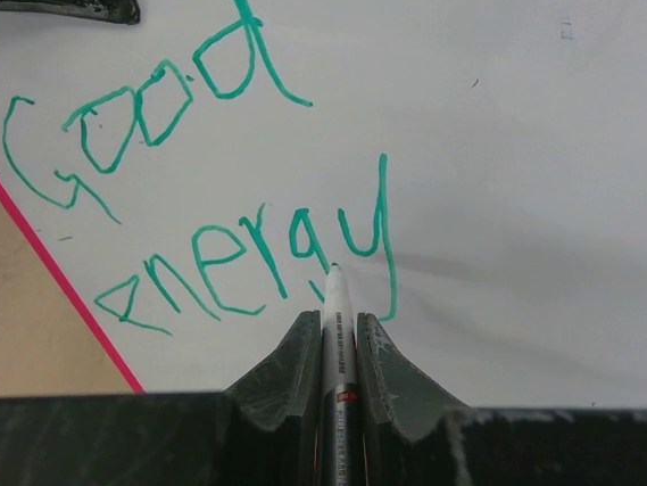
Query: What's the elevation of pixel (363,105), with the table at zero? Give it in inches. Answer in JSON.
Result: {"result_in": 5.5}
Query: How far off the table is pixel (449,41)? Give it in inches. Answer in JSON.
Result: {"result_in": 5.7}
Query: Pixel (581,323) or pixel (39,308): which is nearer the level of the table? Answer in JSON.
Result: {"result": "pixel (39,308)"}
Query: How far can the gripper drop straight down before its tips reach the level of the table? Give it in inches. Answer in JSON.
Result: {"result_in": 6.2}
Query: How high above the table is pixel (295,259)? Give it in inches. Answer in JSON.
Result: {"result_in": 4.2}
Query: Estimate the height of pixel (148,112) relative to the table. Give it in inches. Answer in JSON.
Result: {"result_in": 6.0}
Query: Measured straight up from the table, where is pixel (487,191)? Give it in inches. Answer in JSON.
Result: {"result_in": 4.4}
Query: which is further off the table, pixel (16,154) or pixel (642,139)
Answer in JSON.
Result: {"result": "pixel (16,154)"}
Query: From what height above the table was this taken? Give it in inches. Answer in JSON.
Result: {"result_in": 11.7}
